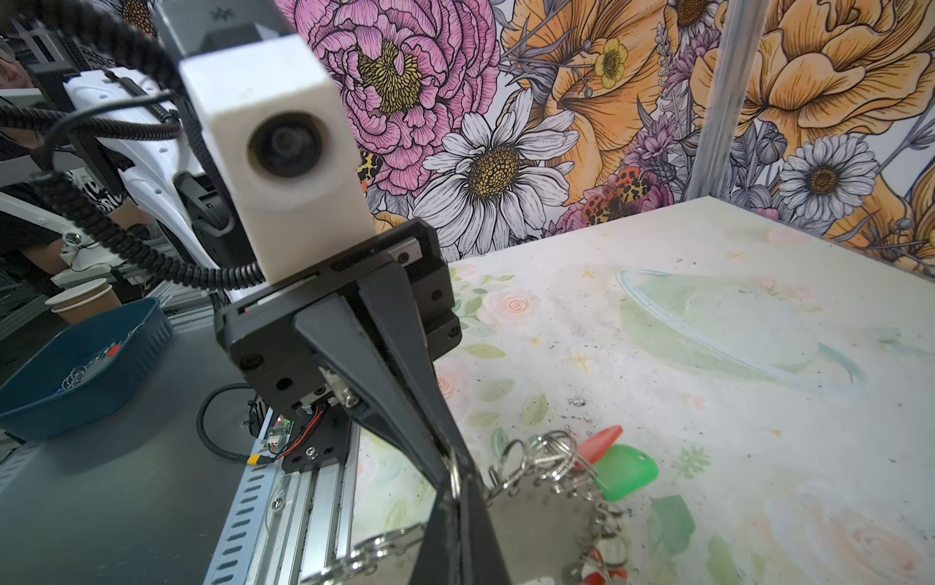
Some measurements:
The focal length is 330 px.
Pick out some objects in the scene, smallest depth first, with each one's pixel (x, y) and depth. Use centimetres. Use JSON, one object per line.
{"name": "green plastic piece", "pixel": [624, 470], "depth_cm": 29.3}
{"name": "paper cup", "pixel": [105, 300], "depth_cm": 62.6}

